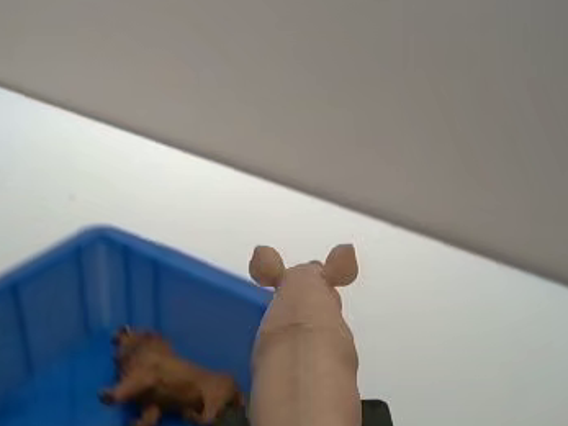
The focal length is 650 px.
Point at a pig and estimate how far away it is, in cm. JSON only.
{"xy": [302, 407], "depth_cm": 14.6}
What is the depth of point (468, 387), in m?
0.40
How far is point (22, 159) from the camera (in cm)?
59.4
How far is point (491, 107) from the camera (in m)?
0.48
